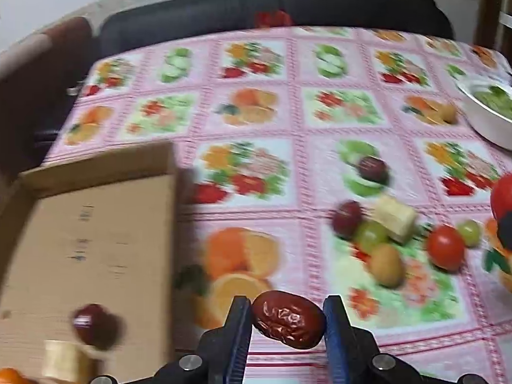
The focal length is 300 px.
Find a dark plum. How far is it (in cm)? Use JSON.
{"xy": [92, 323], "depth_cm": 16.1}
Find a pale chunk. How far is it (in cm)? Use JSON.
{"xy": [64, 360], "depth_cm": 13.7}
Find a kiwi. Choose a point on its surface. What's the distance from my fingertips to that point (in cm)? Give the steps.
Where the fingertips would meet: at (285, 306), depth ≈ 13.1 cm
Kiwi: at (388, 265), depth ≈ 19.7 cm
Forward = object depth − fingertip depth = 19.7 − 13.1 = 6.6 cm
Right of the fingertips ≈ 6.9 cm
Down from the fingertips ≈ -0.9 cm
Straight-line distance = √(forward² + right² + down²) = √(6.6² + 6.9² + (-0.9)²) = 9.6 cm
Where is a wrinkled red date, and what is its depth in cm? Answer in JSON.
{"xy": [288, 320], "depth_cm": 11.1}
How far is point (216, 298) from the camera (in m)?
0.205
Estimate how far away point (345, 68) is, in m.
0.423
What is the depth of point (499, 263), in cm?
21.2
